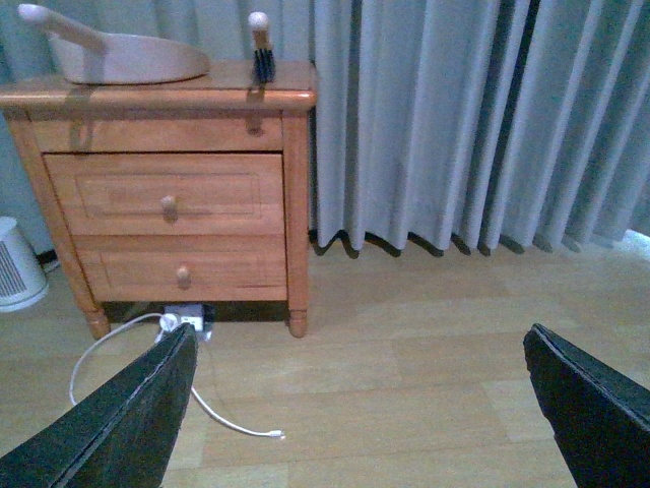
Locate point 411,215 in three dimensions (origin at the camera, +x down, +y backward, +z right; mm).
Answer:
(-92, -1098, 235)

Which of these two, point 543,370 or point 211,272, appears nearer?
point 543,370

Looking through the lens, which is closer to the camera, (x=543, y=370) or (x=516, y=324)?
(x=543, y=370)

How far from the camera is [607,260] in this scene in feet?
3.87

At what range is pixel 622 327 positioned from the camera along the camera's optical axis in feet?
3.07

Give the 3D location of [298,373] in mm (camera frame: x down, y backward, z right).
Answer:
(252, -817, -55)

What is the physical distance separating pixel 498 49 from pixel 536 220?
1.478ft

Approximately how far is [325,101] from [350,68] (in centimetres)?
8.7

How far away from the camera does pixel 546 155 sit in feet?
3.20

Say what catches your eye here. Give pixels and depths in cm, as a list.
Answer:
- wood floor (427, 377): 81.7 cm

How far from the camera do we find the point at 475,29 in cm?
84.1

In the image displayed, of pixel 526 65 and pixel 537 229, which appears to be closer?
pixel 526 65

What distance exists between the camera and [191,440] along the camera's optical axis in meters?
0.68

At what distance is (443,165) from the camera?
3.283 ft

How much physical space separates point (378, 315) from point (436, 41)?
0.64 m

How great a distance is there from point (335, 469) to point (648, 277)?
3.380 ft

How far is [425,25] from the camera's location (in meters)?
0.83

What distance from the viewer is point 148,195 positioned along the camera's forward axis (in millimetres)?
683
